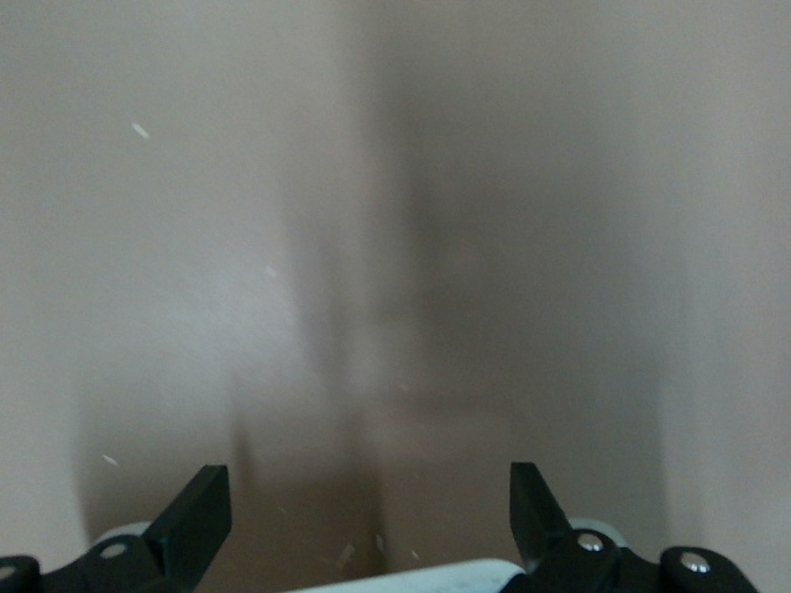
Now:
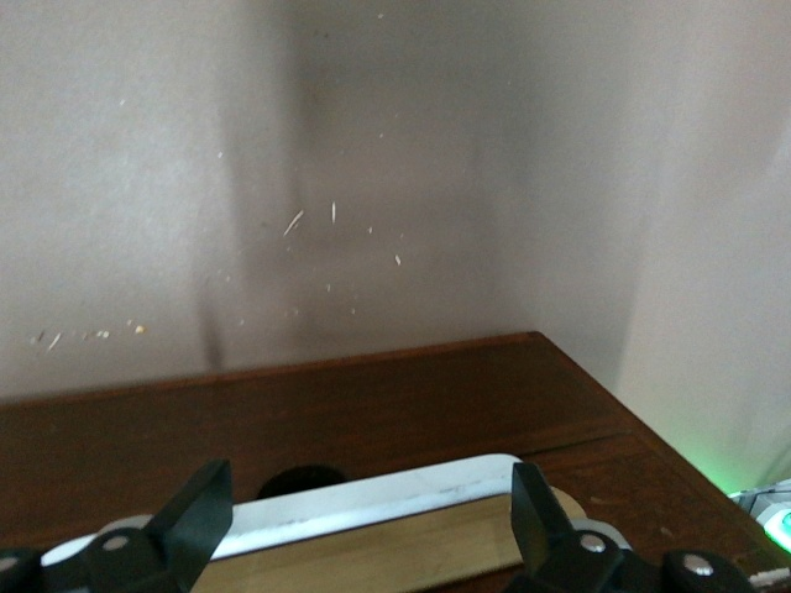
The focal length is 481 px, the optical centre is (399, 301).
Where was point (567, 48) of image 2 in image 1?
[576, 379]
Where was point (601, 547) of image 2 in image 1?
on the gripper
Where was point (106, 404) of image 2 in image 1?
out of view
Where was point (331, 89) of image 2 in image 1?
[370, 446]
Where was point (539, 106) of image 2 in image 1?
[559, 428]
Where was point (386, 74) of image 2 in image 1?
[415, 427]
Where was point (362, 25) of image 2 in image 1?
[391, 395]
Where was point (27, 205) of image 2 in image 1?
hidden
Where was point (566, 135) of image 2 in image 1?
[592, 447]
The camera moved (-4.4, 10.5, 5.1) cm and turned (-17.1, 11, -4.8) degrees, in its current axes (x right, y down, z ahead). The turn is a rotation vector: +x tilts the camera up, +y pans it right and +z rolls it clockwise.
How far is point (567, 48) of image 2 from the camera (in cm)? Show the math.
Match in image 1: (576, 379)
Lens distortion: small
Corrected for the turn = (576, 379) rotated by (17.1, -11, 4.8) degrees = (475, 244)
Parallax in y = 244 - 48 = 196 px
Pixels from centre = 244 - 301 = -57 px
Depth = (focal length · move down - pixels from centre · move ahead) / parallax = (481 · 10.5 - (-57) · 5.1) / 196 = (5050.5 - (-290.7)) / 196 = 5341.2 / 196 = 27.3 cm
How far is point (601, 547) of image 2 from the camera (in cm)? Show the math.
Match in image 1: it moves with the camera, so can't triangulate
Depth ≈ 10.2 cm
